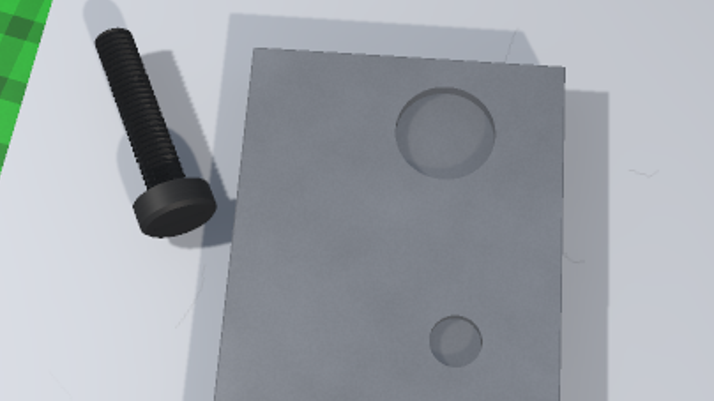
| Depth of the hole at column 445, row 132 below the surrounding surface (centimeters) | 0.4 |
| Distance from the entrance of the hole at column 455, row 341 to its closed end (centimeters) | 0.4 |
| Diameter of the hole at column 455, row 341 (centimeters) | 1.5 |
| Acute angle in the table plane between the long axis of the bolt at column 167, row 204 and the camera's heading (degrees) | 18 |
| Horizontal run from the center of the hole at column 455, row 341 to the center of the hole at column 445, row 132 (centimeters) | 6.2 |
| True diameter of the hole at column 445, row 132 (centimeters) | 2.9 |
